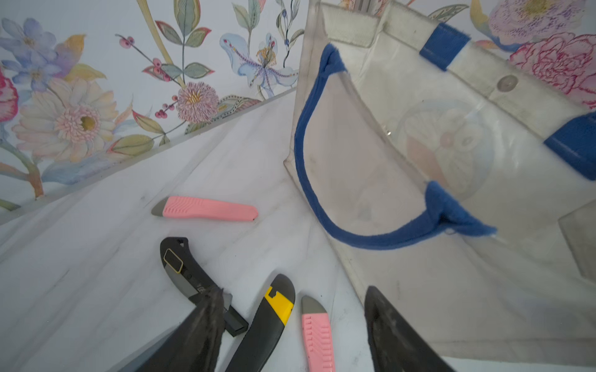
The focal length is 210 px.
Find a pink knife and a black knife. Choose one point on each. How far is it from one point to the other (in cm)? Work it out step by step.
Pink knife: at (316, 335), depth ~ 25.0 cm
Black knife: at (187, 273), depth ~ 26.8 cm
Gap in the image plane ~ 17.6 cm
Depth gap = 26.8 - 25.0 = 1.8 cm
Total distance = sqrt(gap in the image plane**2 + depth gap**2) = sqrt(17.6**2 + 1.8**2) = 17.7 cm
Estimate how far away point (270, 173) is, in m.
0.39
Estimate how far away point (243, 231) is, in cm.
32.4
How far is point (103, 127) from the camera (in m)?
0.35
